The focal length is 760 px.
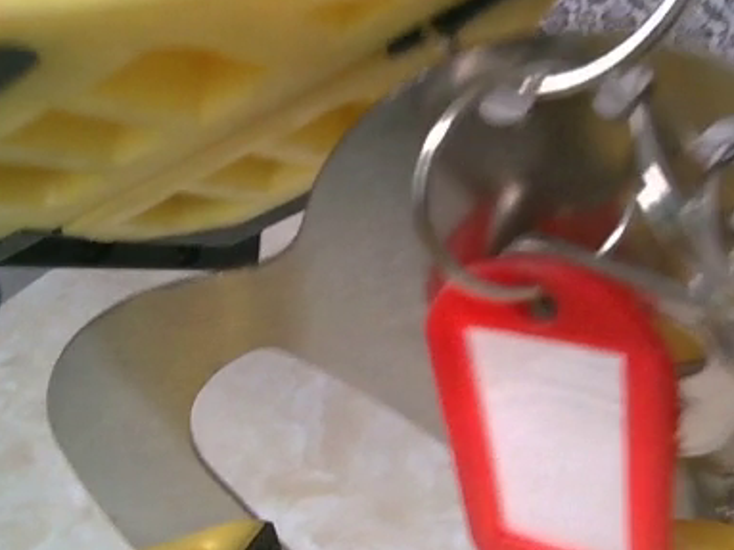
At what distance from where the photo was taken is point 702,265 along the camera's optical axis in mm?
60

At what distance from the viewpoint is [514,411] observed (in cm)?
6.8

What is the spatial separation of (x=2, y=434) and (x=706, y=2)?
1.778ft

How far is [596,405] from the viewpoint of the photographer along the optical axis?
0.06 metres

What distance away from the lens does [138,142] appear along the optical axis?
69mm

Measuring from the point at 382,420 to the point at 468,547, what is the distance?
0.310 feet

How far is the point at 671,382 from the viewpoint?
6.2 cm

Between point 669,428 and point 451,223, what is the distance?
27mm

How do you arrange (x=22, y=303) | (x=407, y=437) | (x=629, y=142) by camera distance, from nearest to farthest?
1. (x=629, y=142)
2. (x=407, y=437)
3. (x=22, y=303)

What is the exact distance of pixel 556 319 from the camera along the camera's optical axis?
0.06m

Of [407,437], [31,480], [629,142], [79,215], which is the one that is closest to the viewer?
[629,142]

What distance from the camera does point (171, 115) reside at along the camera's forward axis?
2.49 inches

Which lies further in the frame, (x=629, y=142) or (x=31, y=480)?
(x=31, y=480)

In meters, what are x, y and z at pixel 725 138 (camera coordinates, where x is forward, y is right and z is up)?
(0.060, 0.030, 0.011)

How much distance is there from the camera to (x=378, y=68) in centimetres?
6.1

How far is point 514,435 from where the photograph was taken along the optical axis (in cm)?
7.0

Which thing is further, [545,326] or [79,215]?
[79,215]

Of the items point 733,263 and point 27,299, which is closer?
point 733,263

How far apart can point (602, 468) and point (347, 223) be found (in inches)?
1.32

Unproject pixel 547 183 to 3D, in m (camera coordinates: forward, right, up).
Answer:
(0.059, 0.014, 0.007)

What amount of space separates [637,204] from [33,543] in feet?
1.50

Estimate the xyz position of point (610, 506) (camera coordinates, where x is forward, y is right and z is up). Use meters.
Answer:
(0.071, 0.024, -0.023)
